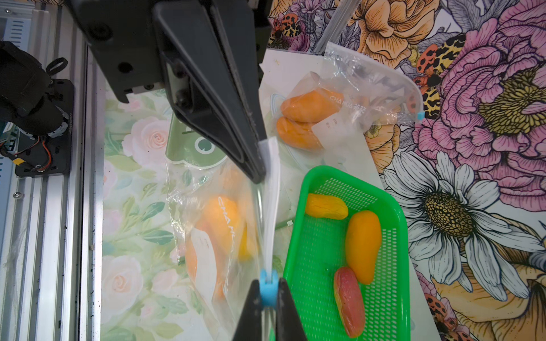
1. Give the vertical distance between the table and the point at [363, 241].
2.4 in.
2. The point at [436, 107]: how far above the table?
7.5 in.
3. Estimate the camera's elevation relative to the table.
16.7 in.
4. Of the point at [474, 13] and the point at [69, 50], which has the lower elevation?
The point at [69, 50].
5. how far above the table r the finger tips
12.7 in.
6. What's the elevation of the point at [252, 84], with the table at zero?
13.8 in.
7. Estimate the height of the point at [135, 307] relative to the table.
0.0 in.
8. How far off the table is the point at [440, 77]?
8.7 in.
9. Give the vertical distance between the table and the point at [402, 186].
1.9 in.
